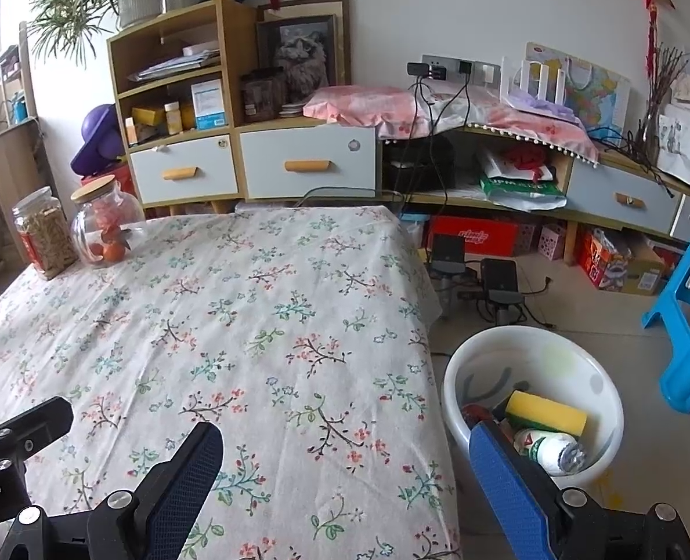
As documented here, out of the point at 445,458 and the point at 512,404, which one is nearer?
the point at 445,458

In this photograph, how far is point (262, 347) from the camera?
33.4 cm

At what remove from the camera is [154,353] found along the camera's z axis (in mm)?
331

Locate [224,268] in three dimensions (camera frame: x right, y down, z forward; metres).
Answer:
(-0.160, -0.019, 0.462)

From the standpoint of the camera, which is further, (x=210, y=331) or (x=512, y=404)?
(x=210, y=331)

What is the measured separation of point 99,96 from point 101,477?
1591 millimetres

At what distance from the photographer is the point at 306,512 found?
198mm

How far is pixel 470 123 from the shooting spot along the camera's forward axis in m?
0.84

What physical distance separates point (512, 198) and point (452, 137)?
0.29m

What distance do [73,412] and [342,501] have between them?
0.911ft

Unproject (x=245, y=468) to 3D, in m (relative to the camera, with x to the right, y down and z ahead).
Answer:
(-0.073, 0.135, 0.227)

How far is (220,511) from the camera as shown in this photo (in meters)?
0.20

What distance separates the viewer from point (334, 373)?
0.30 meters

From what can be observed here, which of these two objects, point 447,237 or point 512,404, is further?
point 447,237

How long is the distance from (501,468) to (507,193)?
96.2 cm

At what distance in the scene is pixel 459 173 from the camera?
3.489 ft

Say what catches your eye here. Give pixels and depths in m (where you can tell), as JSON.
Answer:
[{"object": "white bin", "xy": [467, 380]}, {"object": "small bottle", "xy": [554, 450], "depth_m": 0.231}, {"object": "yellow sponge", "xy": [545, 411], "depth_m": 0.298}]

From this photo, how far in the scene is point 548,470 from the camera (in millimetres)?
225
